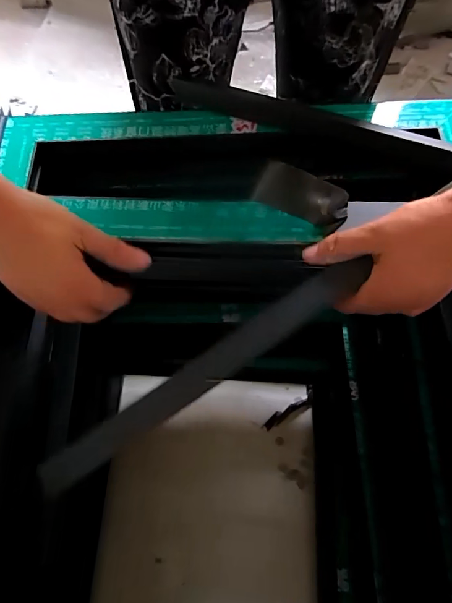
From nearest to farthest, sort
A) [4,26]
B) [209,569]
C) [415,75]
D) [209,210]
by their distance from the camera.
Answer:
[209,210] → [209,569] → [415,75] → [4,26]

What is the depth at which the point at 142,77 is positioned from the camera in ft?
1.74

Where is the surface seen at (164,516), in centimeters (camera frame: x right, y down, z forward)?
(-13.1, 45.2, 85.4)

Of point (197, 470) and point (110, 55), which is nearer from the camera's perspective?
point (197, 470)

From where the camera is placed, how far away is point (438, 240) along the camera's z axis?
0.27 metres

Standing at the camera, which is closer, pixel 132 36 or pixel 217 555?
pixel 132 36

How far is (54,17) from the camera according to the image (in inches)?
58.80

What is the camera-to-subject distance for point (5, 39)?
1.68 meters

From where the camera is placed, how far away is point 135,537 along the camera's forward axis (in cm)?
82.9

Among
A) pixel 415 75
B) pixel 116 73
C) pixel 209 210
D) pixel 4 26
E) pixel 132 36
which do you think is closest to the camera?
pixel 209 210

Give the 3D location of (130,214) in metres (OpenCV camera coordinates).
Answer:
(-0.087, -0.080, 0.363)

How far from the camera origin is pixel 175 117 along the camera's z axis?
49.4cm

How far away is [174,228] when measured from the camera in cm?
35.8

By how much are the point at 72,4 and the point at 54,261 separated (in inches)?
69.03

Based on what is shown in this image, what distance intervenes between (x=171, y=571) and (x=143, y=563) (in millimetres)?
59

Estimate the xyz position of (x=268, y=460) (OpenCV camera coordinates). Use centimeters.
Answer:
(9.4, 34.8, 88.2)

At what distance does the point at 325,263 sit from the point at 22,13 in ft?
6.28

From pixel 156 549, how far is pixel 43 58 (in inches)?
60.02

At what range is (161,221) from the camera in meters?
0.36

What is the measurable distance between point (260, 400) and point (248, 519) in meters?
0.25

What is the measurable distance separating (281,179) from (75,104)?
133.2cm

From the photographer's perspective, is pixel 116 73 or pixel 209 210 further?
pixel 116 73

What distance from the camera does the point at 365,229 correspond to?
299 mm
